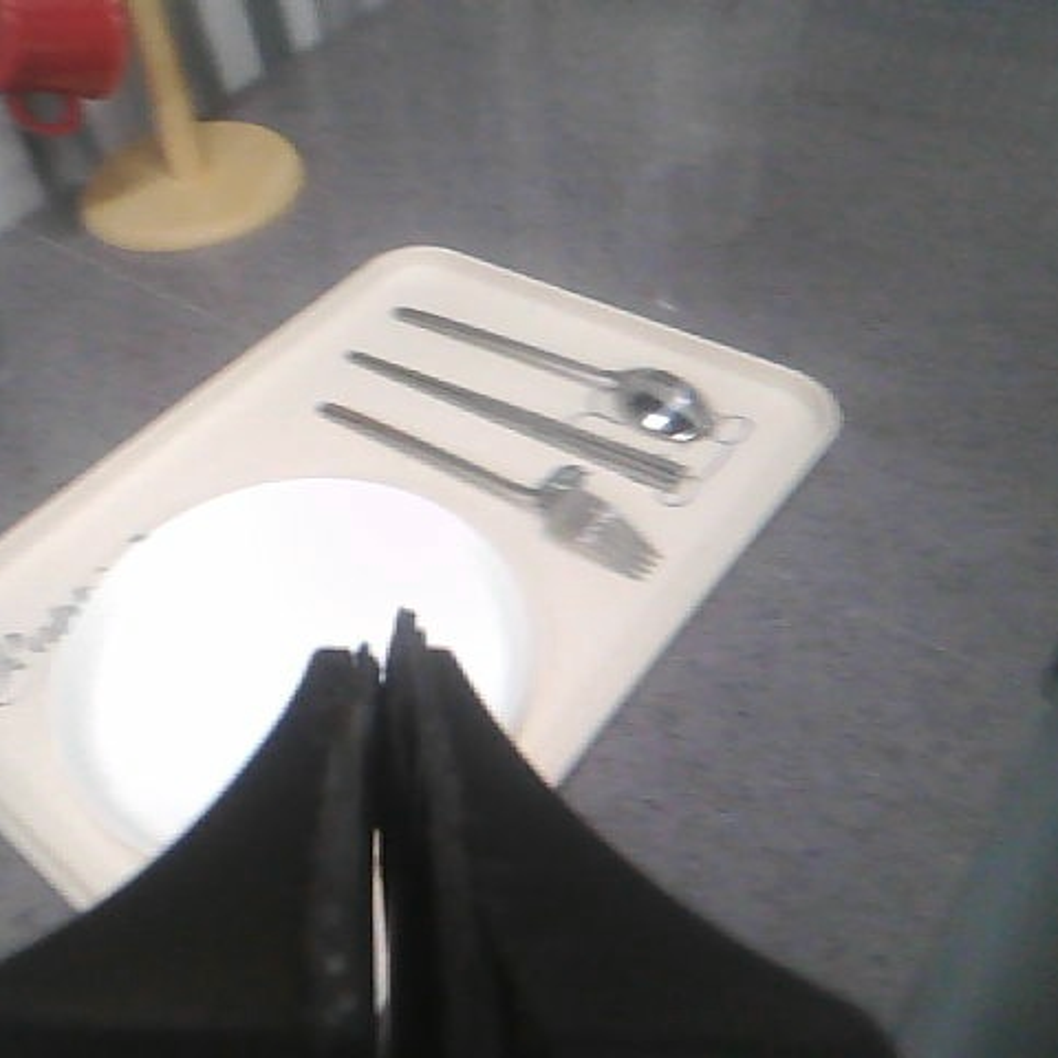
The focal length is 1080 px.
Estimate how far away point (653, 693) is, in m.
0.403
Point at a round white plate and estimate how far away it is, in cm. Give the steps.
Pixel: (278, 640)
Opposite edges: (51, 728), (495, 557)
Size in pixels = sqrt((495 - 51)^2 + (728 - 557)^2) = 476 px
True size: about 18.1 cm
Distance = focal length * true size / size in pixels = 1080 * 18.1 / 476 = 41.1 cm
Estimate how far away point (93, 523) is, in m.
0.504
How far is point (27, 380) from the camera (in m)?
0.597
